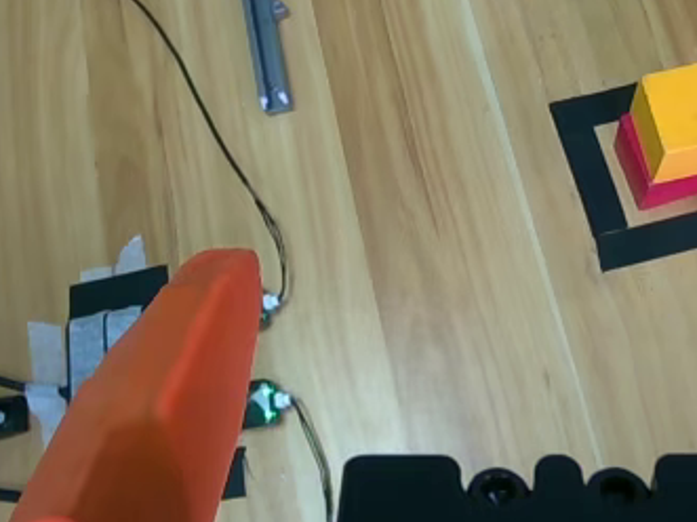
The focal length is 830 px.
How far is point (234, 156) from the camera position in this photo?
483 mm

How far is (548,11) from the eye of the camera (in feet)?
1.532

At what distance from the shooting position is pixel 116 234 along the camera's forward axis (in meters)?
0.485

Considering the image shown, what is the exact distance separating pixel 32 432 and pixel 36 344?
0.047 m

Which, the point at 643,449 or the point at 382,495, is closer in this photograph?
the point at 382,495

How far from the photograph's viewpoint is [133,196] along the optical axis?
0.489 metres

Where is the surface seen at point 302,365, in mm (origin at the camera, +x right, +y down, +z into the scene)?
(-23, 54, 441)

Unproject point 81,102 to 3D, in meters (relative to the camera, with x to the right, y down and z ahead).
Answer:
(-0.158, -0.095, 0.514)

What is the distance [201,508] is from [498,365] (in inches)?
12.55

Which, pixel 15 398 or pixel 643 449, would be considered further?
pixel 15 398

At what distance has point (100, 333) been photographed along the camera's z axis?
452mm

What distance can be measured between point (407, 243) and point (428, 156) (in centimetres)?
5.1

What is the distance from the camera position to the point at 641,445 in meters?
0.392

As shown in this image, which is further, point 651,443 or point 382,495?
point 651,443

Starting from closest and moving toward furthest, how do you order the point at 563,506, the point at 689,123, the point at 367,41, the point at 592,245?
the point at 563,506 → the point at 689,123 → the point at 592,245 → the point at 367,41

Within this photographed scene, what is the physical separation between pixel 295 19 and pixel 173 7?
0.079m

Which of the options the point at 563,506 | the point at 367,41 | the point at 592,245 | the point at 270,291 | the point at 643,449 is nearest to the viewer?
the point at 563,506

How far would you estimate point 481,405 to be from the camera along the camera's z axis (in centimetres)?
41.5

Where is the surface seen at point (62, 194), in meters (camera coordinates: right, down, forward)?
(-0.162, -0.039, 0.499)

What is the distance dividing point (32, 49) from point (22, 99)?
34 millimetres

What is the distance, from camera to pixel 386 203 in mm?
456

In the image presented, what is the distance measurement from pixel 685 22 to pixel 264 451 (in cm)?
33.1

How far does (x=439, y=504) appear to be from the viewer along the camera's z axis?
79 millimetres
